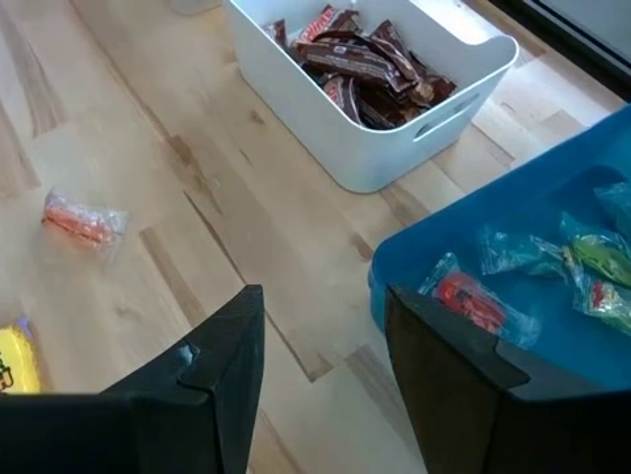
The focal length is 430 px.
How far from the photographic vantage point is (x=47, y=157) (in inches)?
12.94

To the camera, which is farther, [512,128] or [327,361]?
[512,128]

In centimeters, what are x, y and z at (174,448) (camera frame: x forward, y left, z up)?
(4.2, 1.4, -2.1)

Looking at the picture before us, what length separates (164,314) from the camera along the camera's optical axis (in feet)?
0.908

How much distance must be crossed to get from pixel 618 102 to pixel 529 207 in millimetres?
154

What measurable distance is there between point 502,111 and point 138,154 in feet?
1.000

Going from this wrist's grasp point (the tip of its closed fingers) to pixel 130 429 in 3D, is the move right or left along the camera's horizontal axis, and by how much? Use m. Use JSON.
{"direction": "left", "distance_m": 0.020}

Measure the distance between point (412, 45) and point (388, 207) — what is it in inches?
5.80

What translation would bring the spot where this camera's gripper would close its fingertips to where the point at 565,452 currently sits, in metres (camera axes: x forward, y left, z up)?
(-0.059, -0.024, -0.007)

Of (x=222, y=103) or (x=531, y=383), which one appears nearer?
(x=531, y=383)

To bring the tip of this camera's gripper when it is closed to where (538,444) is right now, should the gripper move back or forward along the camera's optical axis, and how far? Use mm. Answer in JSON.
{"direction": "back", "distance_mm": 55}

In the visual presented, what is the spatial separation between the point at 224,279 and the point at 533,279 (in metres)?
0.210

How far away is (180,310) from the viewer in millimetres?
279

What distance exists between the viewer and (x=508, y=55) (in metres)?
0.292

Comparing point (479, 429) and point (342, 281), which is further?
point (342, 281)

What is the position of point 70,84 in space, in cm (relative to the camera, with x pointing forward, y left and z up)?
(36.4, 21.6, 13.4)

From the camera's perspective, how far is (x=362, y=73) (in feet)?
1.003

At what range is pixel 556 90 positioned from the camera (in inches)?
15.08

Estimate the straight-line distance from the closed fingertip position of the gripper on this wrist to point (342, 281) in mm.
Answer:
185

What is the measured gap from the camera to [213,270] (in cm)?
29.2

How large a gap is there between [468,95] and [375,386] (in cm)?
19.3

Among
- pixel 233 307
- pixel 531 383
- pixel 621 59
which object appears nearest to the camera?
pixel 531 383

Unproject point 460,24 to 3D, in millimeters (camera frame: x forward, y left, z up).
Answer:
(418, -140, 206)

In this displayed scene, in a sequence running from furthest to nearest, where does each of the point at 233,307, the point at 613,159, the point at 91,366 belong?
the point at 613,159, the point at 91,366, the point at 233,307

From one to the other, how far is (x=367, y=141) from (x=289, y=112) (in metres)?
0.092

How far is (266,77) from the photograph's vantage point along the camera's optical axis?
0.327 metres

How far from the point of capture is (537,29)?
41.2 cm
